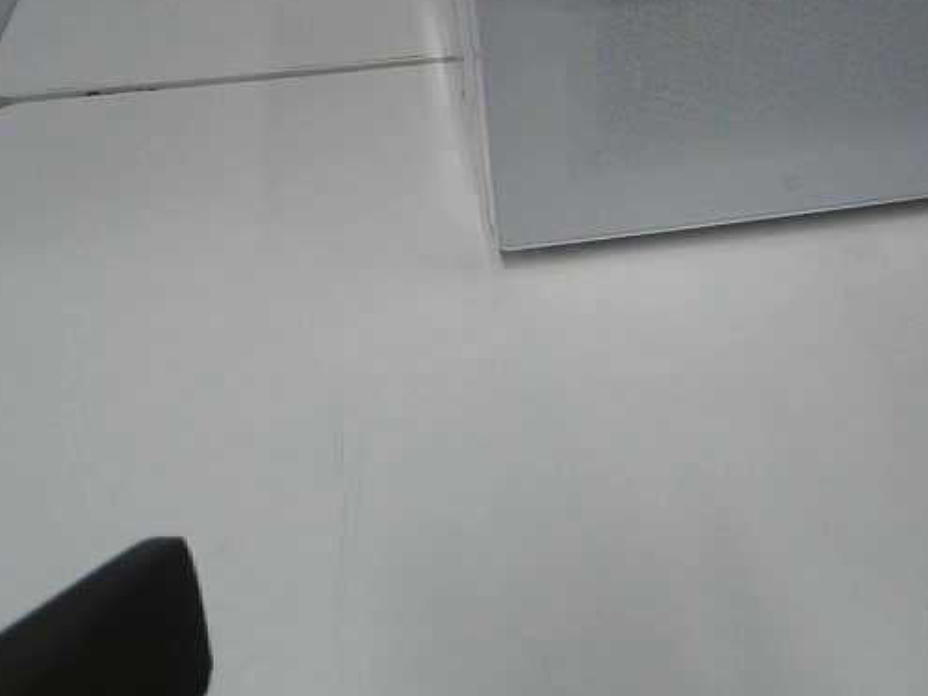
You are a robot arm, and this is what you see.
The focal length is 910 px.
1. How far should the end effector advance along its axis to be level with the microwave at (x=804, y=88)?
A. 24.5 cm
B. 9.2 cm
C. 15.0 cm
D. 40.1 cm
D
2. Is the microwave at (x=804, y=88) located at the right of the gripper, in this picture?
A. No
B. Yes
B
